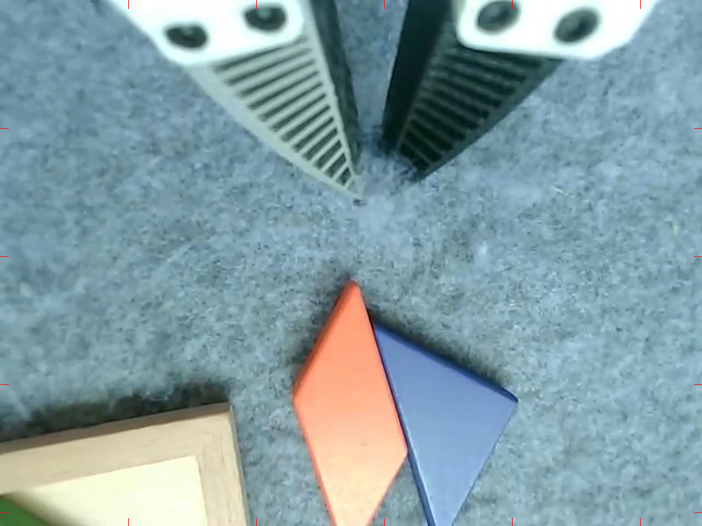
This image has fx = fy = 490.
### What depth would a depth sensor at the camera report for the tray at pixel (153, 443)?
12.5 centimeters.

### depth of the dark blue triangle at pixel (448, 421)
13.7 centimeters.

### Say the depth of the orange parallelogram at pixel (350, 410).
13.2 centimeters.

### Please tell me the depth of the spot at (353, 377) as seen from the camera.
13.2 centimeters.

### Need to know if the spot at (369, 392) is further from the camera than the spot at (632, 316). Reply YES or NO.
NO.

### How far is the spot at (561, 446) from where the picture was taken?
15.3 centimeters.

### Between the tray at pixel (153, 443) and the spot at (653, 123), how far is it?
16.8 centimeters.

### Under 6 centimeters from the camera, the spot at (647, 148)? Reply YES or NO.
NO.

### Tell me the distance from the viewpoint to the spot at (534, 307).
14.9 centimeters.

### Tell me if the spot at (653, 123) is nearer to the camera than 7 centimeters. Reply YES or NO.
NO.

